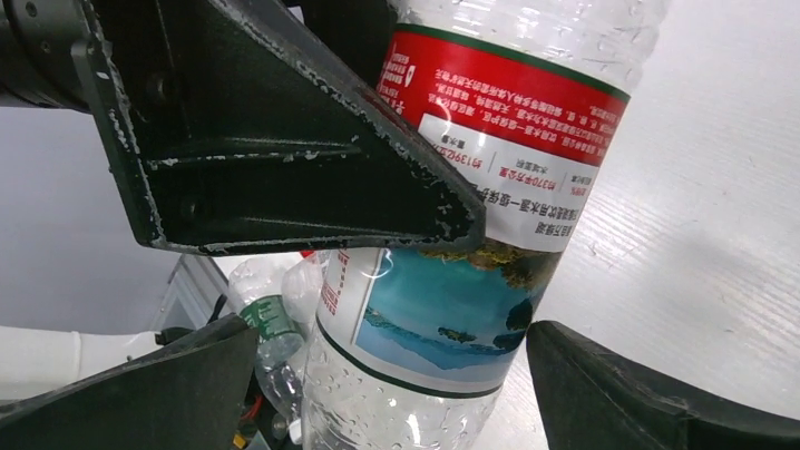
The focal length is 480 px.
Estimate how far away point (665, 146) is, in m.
0.365
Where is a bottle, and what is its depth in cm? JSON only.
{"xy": [510, 72], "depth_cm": 10.2}
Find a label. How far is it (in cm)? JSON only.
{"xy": [267, 309], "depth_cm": 55.0}
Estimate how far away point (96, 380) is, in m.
0.091
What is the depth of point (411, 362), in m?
0.127
